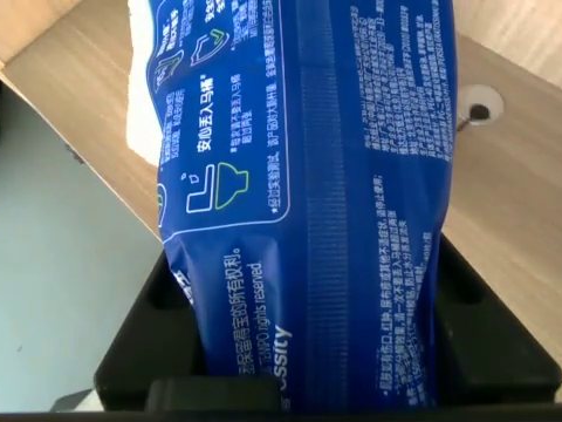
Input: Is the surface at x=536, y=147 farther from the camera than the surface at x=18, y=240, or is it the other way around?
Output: The surface at x=18, y=240
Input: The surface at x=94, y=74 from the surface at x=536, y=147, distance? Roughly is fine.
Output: 0.62 m
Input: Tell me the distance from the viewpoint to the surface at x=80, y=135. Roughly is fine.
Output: 0.54 m
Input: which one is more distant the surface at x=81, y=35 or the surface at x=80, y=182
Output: The surface at x=80, y=182
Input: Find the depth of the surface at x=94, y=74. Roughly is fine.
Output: 0.57 m
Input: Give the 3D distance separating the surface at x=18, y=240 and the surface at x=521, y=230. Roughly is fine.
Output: 1.40 m
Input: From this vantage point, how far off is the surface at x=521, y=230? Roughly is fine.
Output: 0.44 m
